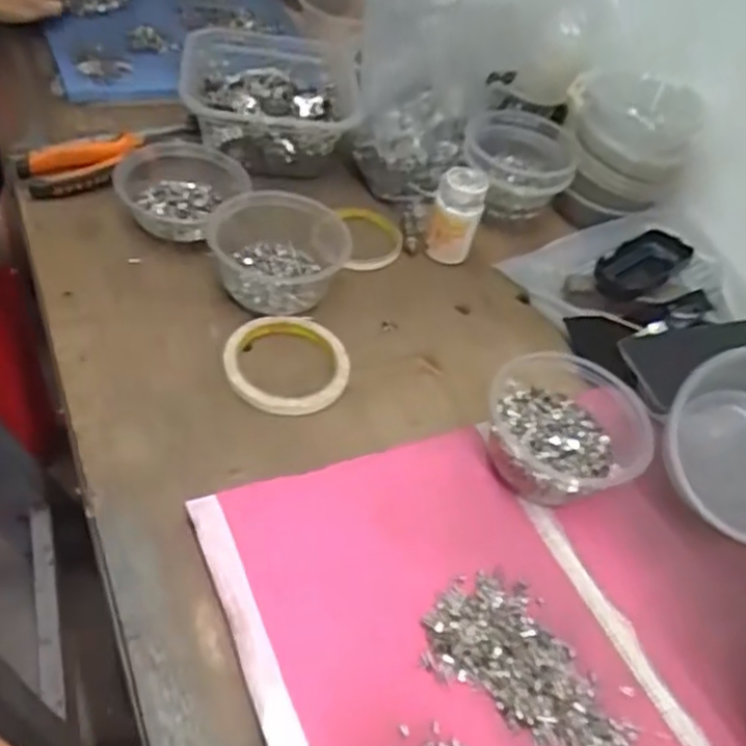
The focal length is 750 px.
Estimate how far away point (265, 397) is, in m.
0.579
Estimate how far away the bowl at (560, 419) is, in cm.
55.2
